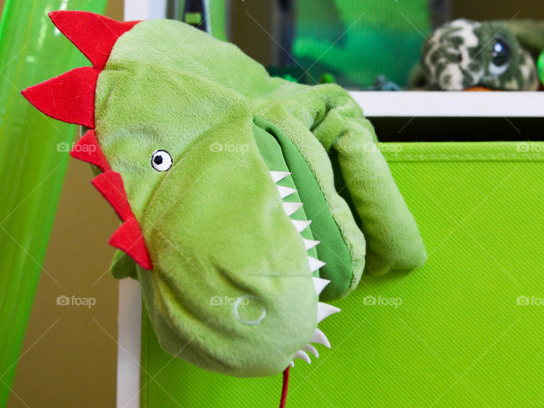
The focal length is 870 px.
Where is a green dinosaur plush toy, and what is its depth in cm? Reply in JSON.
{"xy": [228, 189], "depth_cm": 46.6}
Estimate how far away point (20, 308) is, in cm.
64.9
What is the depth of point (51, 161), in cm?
66.9
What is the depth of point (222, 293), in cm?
44.1
